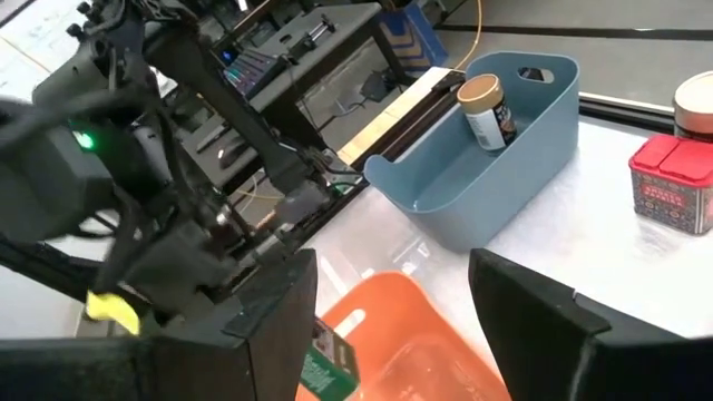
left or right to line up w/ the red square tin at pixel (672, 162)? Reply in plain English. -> The lateral correction needed for the red square tin at pixel (672, 162) is to the right.
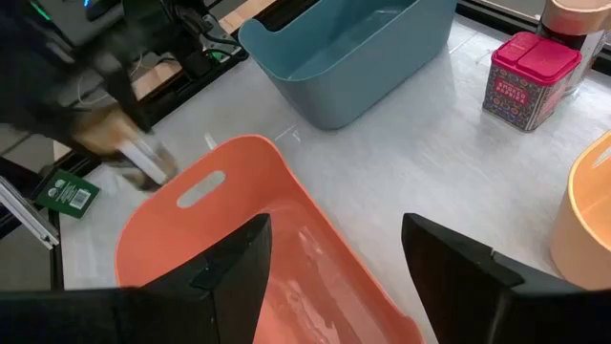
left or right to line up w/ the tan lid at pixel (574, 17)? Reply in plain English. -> The lateral correction needed for the tan lid at pixel (574, 17) is to the right.
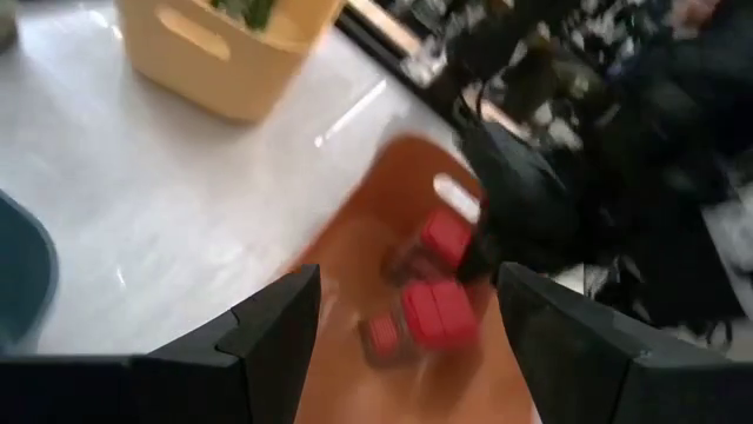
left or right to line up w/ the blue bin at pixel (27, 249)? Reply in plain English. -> The lateral correction needed for the blue bin at pixel (27, 249) is to the left.
